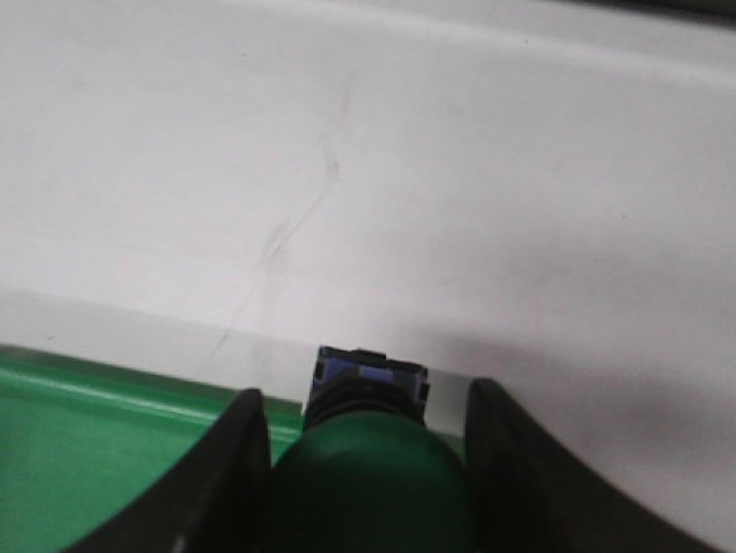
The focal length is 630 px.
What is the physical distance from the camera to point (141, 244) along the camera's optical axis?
0.879ft

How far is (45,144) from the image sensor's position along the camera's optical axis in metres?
0.27

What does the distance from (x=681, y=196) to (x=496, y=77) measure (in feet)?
0.30

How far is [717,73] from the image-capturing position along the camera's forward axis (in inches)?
10.29

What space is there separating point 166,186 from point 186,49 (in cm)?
5.9

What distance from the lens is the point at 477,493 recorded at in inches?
4.19

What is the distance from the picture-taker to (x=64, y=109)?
0.27m

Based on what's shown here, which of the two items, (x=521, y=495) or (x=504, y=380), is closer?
(x=521, y=495)

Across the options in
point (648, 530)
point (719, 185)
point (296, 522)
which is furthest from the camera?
point (719, 185)

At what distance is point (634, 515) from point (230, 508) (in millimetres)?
50

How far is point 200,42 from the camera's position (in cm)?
26.9

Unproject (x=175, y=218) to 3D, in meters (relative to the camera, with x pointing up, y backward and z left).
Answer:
(0.025, -0.268, 0.082)

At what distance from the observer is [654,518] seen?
0.237 ft

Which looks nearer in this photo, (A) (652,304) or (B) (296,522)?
(B) (296,522)

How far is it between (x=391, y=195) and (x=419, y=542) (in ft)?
0.59

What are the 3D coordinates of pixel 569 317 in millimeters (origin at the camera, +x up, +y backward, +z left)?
(-17, -263, -83)

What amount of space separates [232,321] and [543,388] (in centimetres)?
13.2

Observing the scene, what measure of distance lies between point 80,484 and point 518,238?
0.688 feet

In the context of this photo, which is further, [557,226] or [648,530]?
[557,226]

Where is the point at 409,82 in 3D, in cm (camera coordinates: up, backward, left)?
(8.2, -26.5, -1.8)

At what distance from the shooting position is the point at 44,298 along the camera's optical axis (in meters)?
0.27

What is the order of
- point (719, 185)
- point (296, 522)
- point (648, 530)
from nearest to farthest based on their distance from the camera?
point (648, 530), point (296, 522), point (719, 185)

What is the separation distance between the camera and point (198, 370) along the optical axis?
26.5 centimetres
